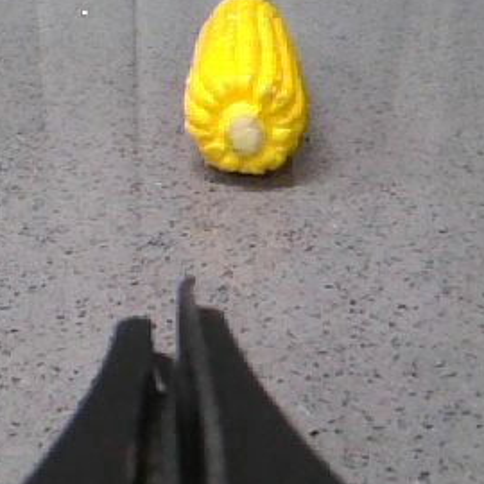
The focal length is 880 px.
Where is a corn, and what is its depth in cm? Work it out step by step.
Position in the image: (246, 99)
Edges: (187, 84), (302, 84)
Span in pixels = 302 − 187 = 115 px
Physical span ≈ 4.6 cm
Depth = focal length × physical span / span in pixels = 880 × 4.6 / 115 = 35.2 cm
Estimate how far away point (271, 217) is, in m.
0.33
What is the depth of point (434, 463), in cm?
22.0
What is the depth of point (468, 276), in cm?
29.6
